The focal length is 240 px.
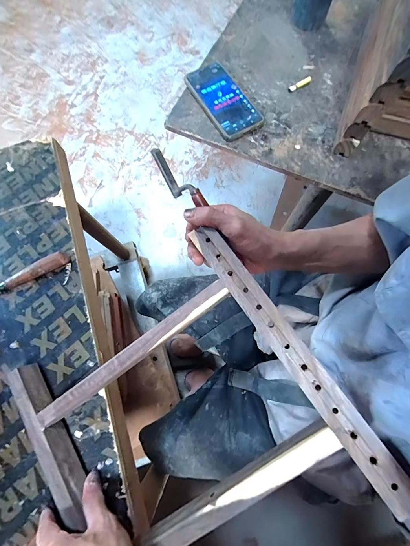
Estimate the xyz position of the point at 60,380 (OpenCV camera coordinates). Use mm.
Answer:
(-202, 150, 341)

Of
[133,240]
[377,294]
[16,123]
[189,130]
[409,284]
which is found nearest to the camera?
[409,284]

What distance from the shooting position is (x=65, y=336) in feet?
1.17

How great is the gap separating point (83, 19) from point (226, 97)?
1777 millimetres

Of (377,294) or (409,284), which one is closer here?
(409,284)

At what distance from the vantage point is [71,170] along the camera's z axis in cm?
123.7

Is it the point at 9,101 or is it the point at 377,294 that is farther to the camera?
the point at 9,101

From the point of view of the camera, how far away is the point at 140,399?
2.529ft

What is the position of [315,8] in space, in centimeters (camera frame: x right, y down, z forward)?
(20.5, -49.4, 45.5)

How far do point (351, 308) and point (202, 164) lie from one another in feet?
3.52

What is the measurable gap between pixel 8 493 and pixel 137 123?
147.3cm

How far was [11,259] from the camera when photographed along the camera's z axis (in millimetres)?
392

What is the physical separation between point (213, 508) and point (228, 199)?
44.83 inches

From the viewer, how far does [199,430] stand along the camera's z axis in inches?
19.27

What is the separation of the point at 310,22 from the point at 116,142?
1076 mm

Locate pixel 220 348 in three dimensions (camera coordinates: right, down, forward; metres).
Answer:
(0.032, 0.158, 0.511)

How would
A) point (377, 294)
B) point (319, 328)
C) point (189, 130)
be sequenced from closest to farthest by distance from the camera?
point (377, 294) → point (319, 328) → point (189, 130)

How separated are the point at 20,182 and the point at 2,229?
0.305ft

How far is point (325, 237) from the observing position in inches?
12.23

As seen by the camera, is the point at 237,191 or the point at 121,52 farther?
the point at 121,52

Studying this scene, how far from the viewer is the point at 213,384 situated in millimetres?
536

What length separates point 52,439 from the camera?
29.8 cm

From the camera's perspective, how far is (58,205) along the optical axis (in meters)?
0.42
